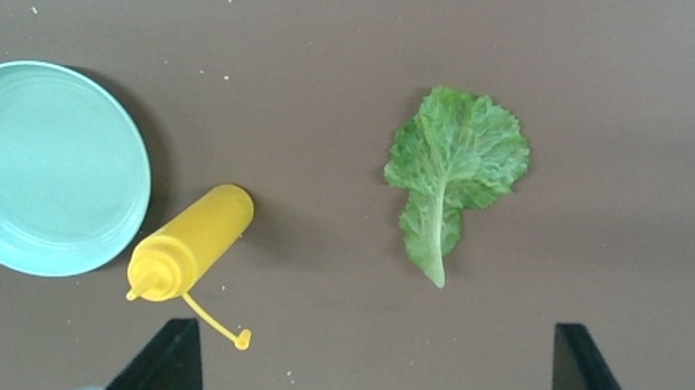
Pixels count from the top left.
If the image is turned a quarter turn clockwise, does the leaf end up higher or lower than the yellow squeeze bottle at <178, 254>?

lower

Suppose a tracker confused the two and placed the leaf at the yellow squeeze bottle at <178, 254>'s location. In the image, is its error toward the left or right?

left

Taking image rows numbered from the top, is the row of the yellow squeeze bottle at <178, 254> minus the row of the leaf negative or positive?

positive

